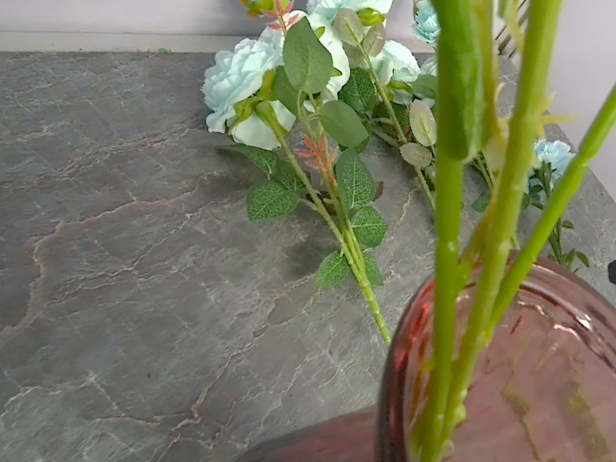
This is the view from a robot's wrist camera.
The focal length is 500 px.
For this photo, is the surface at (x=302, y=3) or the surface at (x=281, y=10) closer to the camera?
The surface at (x=281, y=10).
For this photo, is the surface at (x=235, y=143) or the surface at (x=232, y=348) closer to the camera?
The surface at (x=232, y=348).
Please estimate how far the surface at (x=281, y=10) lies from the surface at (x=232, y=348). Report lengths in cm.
25 cm.
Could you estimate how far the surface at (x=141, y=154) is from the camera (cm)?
37 cm.
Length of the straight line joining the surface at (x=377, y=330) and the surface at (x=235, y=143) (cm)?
17 cm.
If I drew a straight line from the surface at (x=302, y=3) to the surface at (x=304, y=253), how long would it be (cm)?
30 cm.
